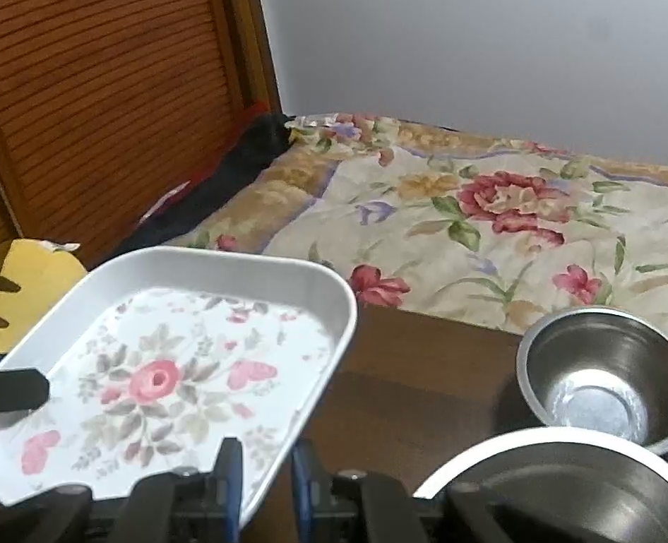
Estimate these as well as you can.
Q: I need the actual distance from the surface at (x=326, y=88) to the surface at (x=506, y=196), not the on-screen one. Answer in centimetres. Answer in JSON.
A: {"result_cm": 131.1}
Q: Which is the far one, the surface at (x=589, y=82) or the surface at (x=326, y=88)? Answer in JSON.
A: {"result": "surface at (x=326, y=88)"}
Q: Depth of the surface at (x=506, y=196) from the viewer in centimetres? Answer in JSON.
A: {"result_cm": 106.4}
Q: Is it the surface at (x=633, y=234) or the surface at (x=210, y=104) that's farther from the camera? Answer in JSON.
A: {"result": "surface at (x=210, y=104)"}
Q: How far apart are the surface at (x=210, y=104) and the surface at (x=645, y=313) in real space, point to point in centimetres? Answer in JSON.
A: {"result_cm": 102.9}
